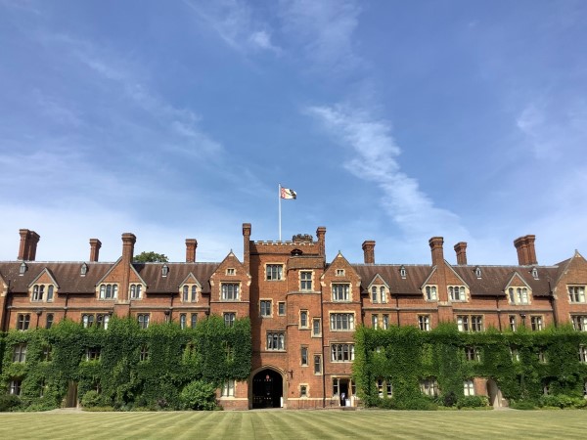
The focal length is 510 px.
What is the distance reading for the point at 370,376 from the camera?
43.3 meters

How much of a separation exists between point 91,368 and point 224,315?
39.0 ft

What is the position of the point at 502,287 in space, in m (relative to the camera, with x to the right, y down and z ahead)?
(19.85, 6.46, 48.50)

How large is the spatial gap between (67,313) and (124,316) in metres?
5.36

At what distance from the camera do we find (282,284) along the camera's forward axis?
47906 millimetres

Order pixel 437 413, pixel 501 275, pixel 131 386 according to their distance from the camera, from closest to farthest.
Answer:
pixel 437 413, pixel 131 386, pixel 501 275

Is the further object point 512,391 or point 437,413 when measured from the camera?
point 512,391

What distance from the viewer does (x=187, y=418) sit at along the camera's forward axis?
99.1ft

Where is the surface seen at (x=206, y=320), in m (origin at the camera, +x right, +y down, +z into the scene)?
(-7.60, 8.81, 44.81)

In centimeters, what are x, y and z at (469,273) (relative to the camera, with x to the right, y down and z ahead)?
(1737, 527, 5047)

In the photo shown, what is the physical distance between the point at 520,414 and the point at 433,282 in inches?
624

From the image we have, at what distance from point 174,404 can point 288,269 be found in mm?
15059

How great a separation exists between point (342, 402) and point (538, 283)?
893 inches

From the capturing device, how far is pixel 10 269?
48.9m

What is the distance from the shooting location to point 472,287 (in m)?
48.4

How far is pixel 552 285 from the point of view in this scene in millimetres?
48688

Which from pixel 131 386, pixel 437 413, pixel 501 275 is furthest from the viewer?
pixel 501 275

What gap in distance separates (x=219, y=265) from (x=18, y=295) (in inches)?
728

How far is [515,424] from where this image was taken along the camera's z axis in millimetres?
24984

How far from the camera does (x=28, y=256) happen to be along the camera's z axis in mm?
50594

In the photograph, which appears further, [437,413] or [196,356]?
[196,356]

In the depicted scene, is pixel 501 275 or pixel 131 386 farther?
pixel 501 275

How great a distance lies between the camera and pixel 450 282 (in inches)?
1890
